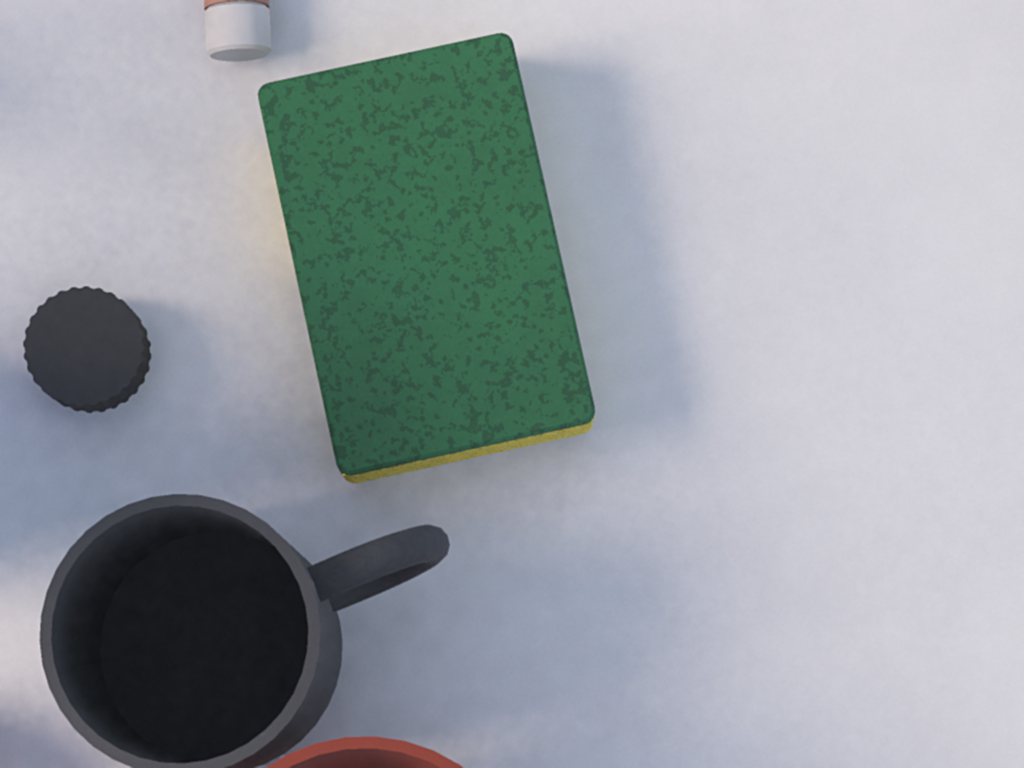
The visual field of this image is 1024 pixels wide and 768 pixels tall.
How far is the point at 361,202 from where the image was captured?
35.26 inches

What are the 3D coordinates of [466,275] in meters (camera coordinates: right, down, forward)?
(-0.013, -0.030, 0.893)

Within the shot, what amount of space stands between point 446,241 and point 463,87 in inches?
1.72

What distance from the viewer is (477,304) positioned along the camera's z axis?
35.13 inches

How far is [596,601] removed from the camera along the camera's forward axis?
36.04 inches

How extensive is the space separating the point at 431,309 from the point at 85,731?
0.521 feet

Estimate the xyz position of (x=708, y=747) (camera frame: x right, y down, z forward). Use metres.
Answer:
(0.055, 0.102, 0.910)

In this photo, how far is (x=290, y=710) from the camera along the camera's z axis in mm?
814

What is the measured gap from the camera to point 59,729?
0.91m

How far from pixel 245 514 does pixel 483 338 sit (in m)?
0.10

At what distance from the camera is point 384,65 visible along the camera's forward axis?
0.90m

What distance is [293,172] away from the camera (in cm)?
89.7

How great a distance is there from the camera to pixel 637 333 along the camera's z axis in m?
0.92

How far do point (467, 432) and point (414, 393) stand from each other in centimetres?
1.8
